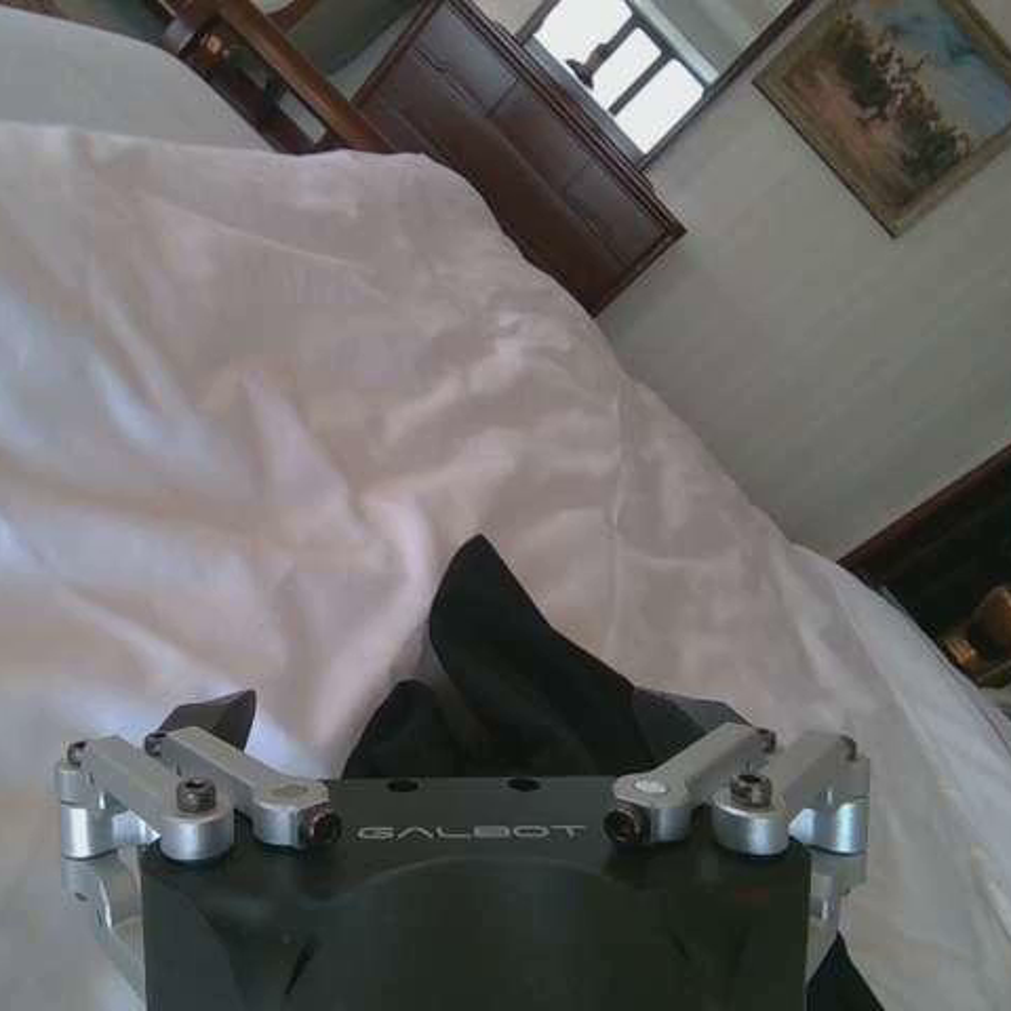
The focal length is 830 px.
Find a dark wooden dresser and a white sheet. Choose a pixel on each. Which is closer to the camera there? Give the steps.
Dark wooden dresser: pixel (462, 95), depth ≈ 269.3 cm
White sheet: pixel (114, 430), depth ≈ 33.9 cm
Depths: 33.9 < 269.3
Closer: white sheet
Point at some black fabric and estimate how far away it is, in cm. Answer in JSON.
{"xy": [550, 710], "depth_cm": 34.2}
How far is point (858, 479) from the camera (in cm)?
332.8
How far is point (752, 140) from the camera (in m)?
2.952
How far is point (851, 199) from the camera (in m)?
2.956
